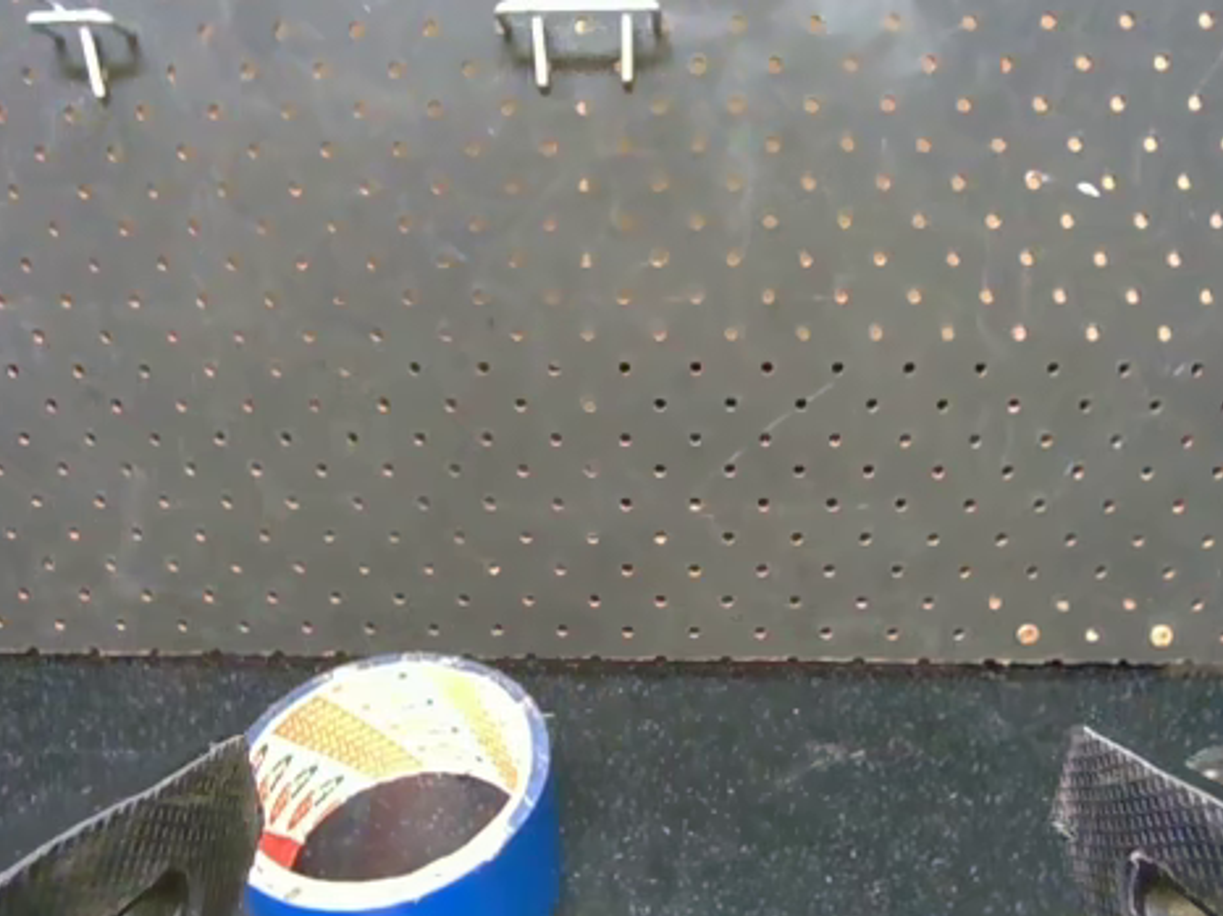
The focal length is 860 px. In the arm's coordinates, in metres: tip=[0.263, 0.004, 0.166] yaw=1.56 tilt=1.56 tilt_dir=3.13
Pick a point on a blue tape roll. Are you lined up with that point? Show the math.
Blue tape roll: at (481, 896)
Spot straight below the gripper: below the picture
Error right in the picture ≈ -0.047 m
Error up in the picture ≈ 0.062 m
Picture right, in the arm's axes = (cos(yaw), sin(yaw)) = (cos(1.56), sin(1.56)) = (0.011, 1.000)
Picture up, in the arm's axes = (-sin(yaw), cos(yaw)) = (-1.000, 0.011)
Move = error right * picture right + error up * picture up = -0.047 * (0.011, 1.000) + 0.062 * (-1.000, 0.011) = (-0.063, -0.046) m
Goal = tip + move = (0.263, 0.004) + (-0.063, -0.046) = (0.200, -0.042) m
Distance to move = sqrt((-0.063)^2 + (-0.046)^2) = 0.078 m
Lined up (within 0.02 m)? 0.078 >= 0.02, so no
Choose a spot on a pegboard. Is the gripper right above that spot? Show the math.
Pegboard: at (922, 339)
Spot straight below the gripper: below the picture
Error right in the picture ≈ 0.087 m
Error up in the picture ≈ 0.216 m
Picture right, in the arm's axes = (cos(yaw), sin(yaw)) = (cos(1.56), sin(1.56)) = (0.011, 1.000)
Picture up, in the arm's axes = (-sin(yaw), cos(yaw)) = (-1.000, 0.011)
Move = error right * picture right + error up * picture up = 0.087 * (0.011, 1.000) + 0.216 * (-1.000, 0.011) = (-0.215, 0.089) m
Goal = tip + move = (0.263, 0.004) + (-0.215, 0.089) = (0.048, 0.093) m
Distance to move = sqrt((-0.215)^2 + 0.089^2) = 0.233 m
Lined up (within 0.02 m)? 0.233 >= 0.02, so no
